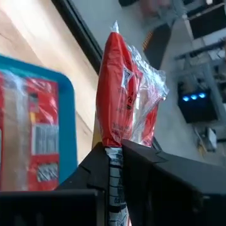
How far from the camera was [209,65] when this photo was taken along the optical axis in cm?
259.8

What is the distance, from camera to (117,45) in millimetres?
106

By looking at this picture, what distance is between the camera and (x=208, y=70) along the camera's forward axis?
2606 millimetres

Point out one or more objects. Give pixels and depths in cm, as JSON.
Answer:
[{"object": "red popcorn bag", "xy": [124, 100], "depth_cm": 10.4}]

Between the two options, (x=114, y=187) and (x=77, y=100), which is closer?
(x=114, y=187)

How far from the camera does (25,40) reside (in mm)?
274

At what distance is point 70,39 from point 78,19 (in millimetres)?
41

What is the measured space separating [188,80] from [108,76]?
290.9 cm

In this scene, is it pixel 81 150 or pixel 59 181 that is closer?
pixel 59 181

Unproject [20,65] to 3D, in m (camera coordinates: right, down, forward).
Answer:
(-0.095, -0.049, 0.200)

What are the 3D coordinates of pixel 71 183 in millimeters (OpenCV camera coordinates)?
(-13, 22, 61)

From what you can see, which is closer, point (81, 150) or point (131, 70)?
point (131, 70)

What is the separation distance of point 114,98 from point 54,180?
5.27 inches

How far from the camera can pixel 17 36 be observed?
262 millimetres

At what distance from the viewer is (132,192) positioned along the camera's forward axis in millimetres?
64

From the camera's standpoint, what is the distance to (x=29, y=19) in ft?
0.936

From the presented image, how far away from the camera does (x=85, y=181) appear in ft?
0.205

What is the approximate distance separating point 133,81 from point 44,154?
124 millimetres
